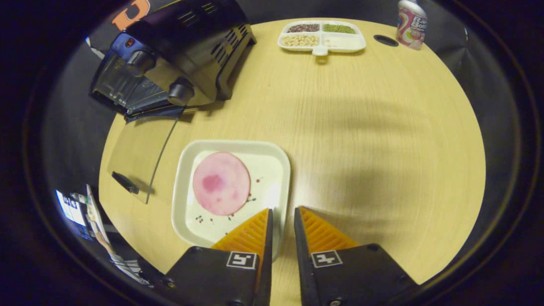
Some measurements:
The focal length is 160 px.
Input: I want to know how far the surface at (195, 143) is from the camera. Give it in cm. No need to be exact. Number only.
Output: 19
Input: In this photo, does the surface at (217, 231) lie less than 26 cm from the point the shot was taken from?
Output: yep
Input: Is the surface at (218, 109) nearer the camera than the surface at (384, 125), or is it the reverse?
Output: surface at (384, 125)
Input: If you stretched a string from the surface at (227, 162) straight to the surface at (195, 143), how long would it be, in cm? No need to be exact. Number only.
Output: 5
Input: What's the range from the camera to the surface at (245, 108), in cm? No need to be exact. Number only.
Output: 20
